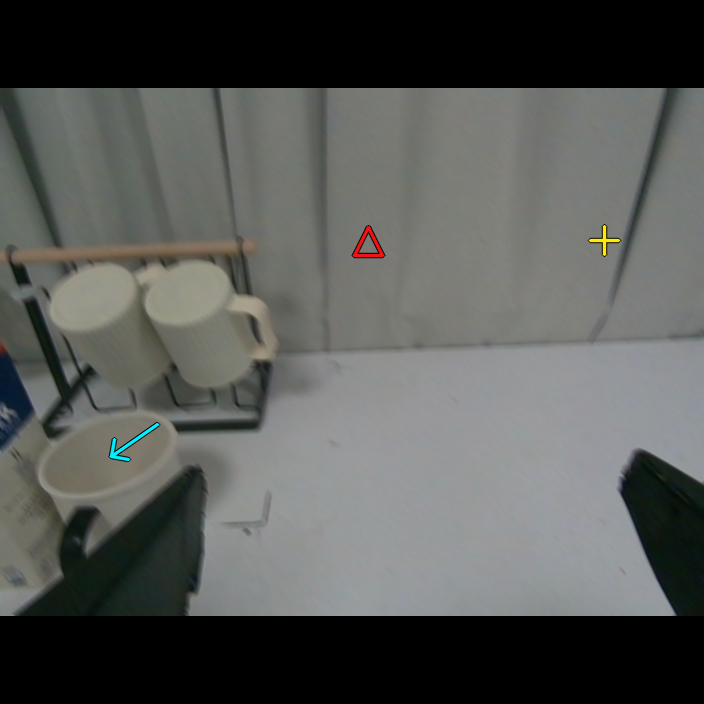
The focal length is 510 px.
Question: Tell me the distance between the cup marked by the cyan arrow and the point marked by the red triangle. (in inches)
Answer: 12.7 inches

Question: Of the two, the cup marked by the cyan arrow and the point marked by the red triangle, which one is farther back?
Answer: The point marked by the red triangle

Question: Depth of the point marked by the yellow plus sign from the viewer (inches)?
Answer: 21.8 inches

